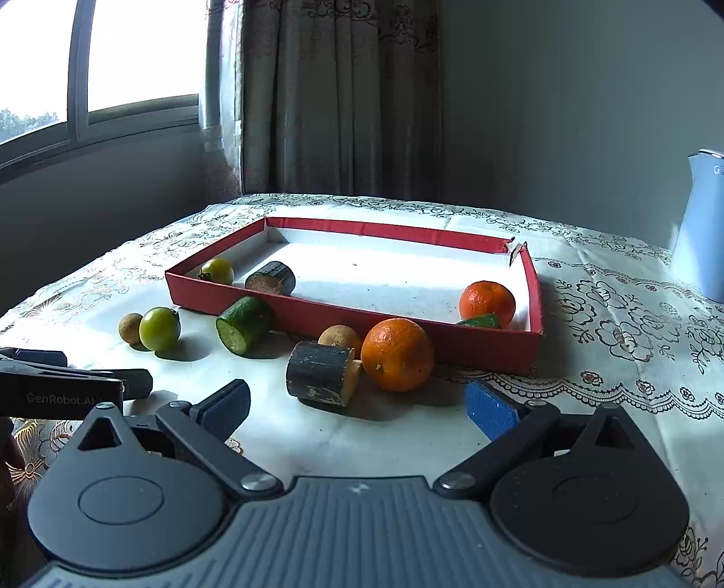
What's the camera depth reading for the spot at pixel (458, 223)? Reply in plain English.
The spot at pixel (458, 223) lies at roughly 20.0 inches from the camera.

Please tell me the depth of the spot at pixel (171, 255) as seen from the camera. Reply in plain English.
From the viewpoint of this photo, the spot at pixel (171, 255) is 15.8 inches away.

What is the depth value of the spot at pixel (398, 132)? Reply in plain English.
The depth of the spot at pixel (398, 132) is 43.5 inches.

Distance from the spot at pixel (382, 448) to the spot at pixel (411, 106)? Reply in plain English.
From the spot at pixel (411, 106) to the spot at pixel (382, 448) it is 47.6 inches.

What is the true 3D distance from the spot at pixel (440, 340) to the spot at pixel (171, 255)? Reply in plain English.
A straight line from the spot at pixel (440, 340) to the spot at pixel (171, 255) would be 14.5 inches long.

